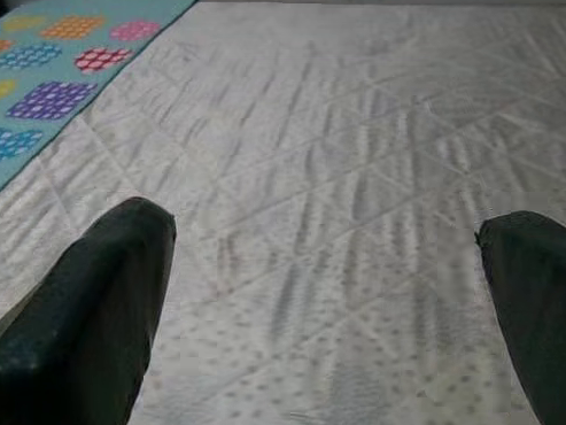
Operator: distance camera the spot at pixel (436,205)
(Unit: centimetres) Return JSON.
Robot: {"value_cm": 62.2}
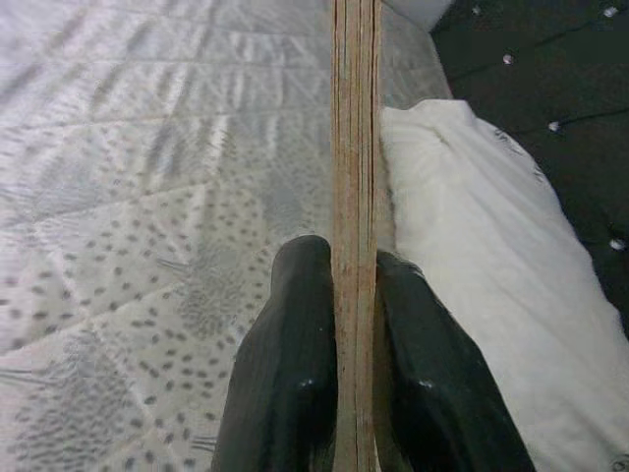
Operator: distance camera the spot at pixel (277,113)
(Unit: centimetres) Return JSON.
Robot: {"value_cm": 63.7}
